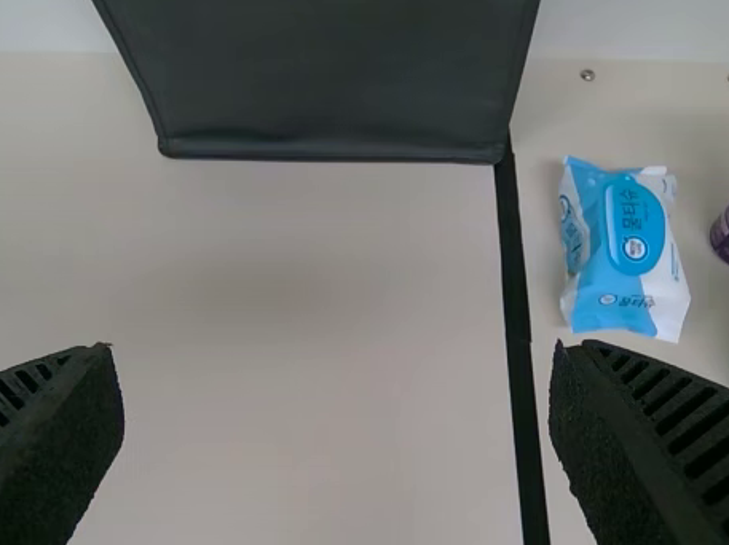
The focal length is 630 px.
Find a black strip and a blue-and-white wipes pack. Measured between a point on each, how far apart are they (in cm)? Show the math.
Black strip: at (516, 360), depth ≈ 46.7 cm
Blue-and-white wipes pack: at (626, 284), depth ≈ 44.0 cm
Offset across the image ≈ 9.1 cm
Depth offset = 46.7 - 44.0 = 2.7 cm
Straight-line distance = √(offset across the image² + depth offset²) = √(9.1² + 2.7²) = 9.5 cm
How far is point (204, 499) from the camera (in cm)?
42.2
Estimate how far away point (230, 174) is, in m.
0.535
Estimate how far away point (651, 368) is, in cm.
9.8
